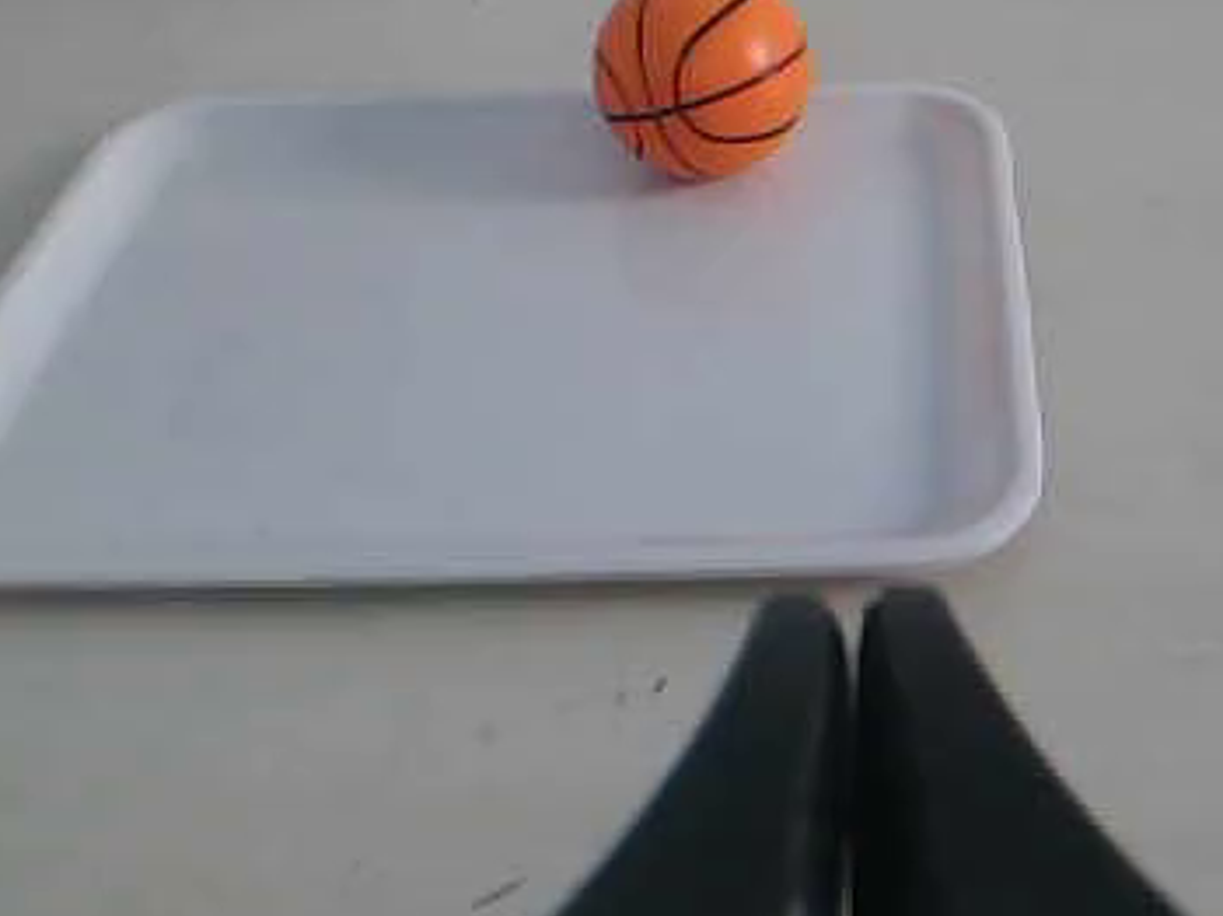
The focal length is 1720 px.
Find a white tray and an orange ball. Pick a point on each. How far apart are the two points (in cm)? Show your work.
White tray: pixel (442, 403), depth ~ 41.1 cm
Orange ball: pixel (700, 68), depth ~ 44.7 cm
Difference in the image plane ~ 10.2 cm
Depth difference = 44.7 - 41.1 = 3.6 cm
Total distance = sqrt(difference in the image plane**2 + depth difference**2) = sqrt(10.2**2 + 3.6**2) = 10.8 cm
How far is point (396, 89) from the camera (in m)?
0.54
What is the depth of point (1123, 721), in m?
0.33
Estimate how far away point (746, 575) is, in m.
0.36
